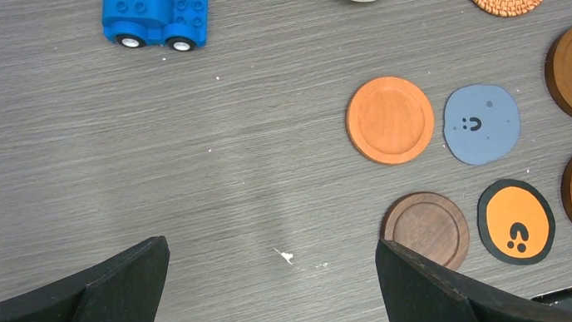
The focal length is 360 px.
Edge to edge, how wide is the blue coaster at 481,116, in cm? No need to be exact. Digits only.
8
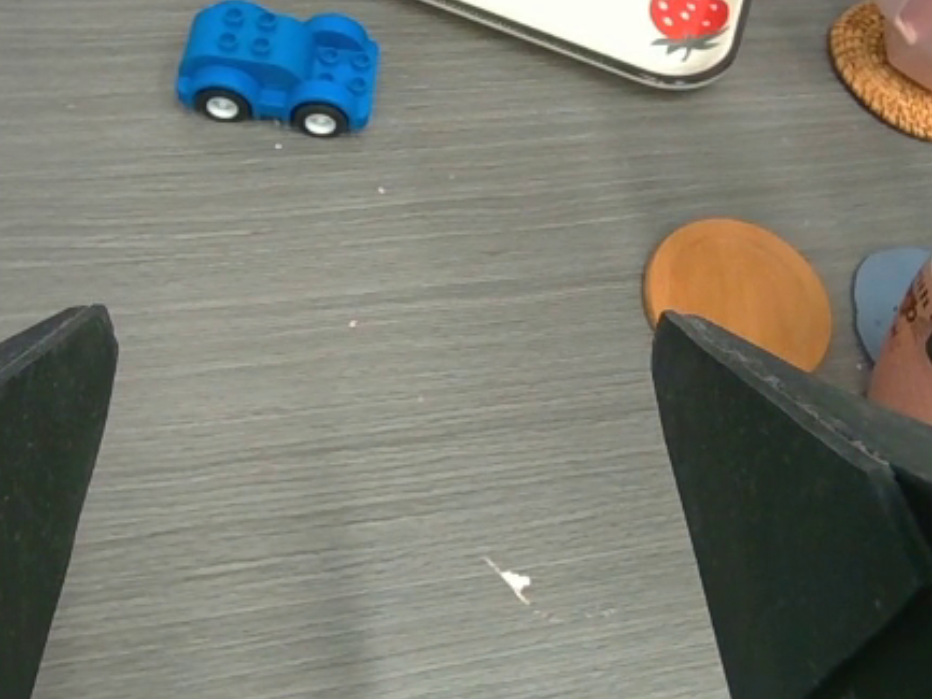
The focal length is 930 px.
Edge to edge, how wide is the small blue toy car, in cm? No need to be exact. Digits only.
5
